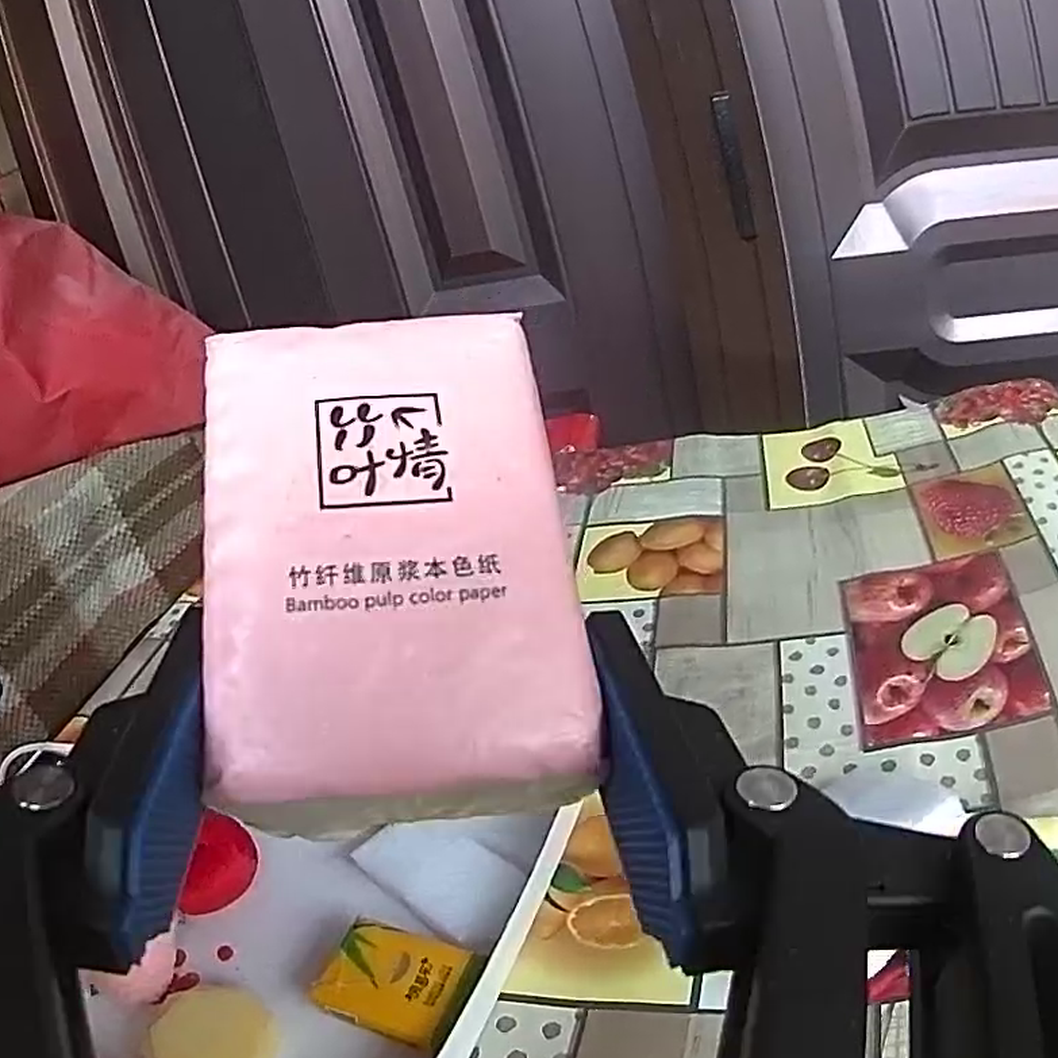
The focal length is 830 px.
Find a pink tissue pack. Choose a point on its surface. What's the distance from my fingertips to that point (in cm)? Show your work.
Where the fingertips would meet: at (412, 641), depth ≈ 12.9 cm
Pink tissue pack: at (395, 634), depth ≈ 9.4 cm
Forward = object depth - fingertip depth = 9.4 - 12.9 = -3.5 cm
Right of the fingertips ≈ -0.2 cm
Down from the fingertips ≈ -1.1 cm
Distance = √(forward² + right² + down²) = √((-3.5)² + (-0.2)² + (-1.1)²) = 3.7 cm
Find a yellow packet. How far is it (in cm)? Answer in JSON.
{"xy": [395, 983], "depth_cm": 31.4}
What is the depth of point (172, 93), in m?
0.899
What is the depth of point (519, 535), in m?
0.103
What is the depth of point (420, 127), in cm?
98.9
